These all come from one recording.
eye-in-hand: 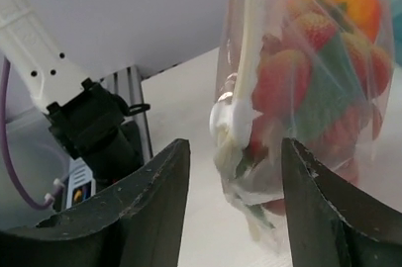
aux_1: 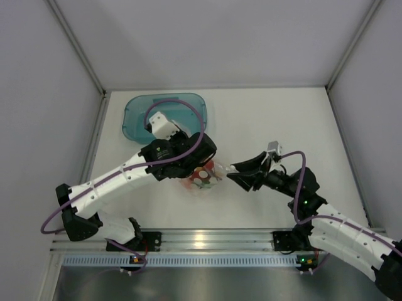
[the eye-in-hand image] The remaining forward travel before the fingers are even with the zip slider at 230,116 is 25 mm.
